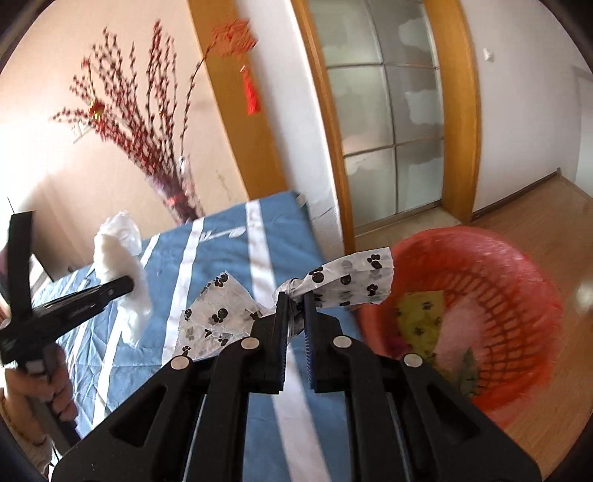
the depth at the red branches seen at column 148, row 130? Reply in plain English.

The z-distance from the camera to the red branches seen at column 148, row 130 is 40.1 cm.

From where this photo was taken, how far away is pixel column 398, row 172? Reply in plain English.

The z-distance from the camera to pixel column 398, row 172 is 132.5 cm.

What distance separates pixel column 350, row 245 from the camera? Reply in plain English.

Pixel column 350, row 245 has a depth from the camera of 114.9 cm.

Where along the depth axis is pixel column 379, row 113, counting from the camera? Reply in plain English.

Pixel column 379, row 113 has a depth from the camera of 108.9 cm.

